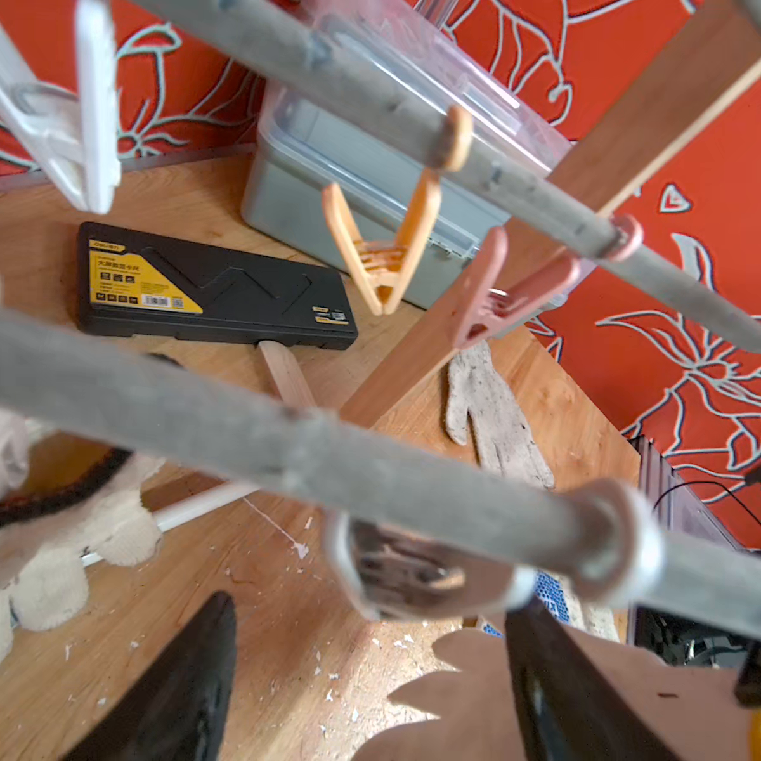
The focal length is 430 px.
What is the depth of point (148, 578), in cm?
27.2
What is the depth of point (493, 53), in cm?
63.5
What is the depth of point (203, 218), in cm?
44.6
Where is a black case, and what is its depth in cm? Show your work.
Position in the image: (265, 299)
Edges: (78, 277), (345, 293)
Span in the image = √((345 - 78)² + (293 - 277)²) = 267 px
Real span ≈ 24.2 cm
Distance from the camera = focal length · real span / span in the image = 430 · 24.2 / 267 = 39.0 cm
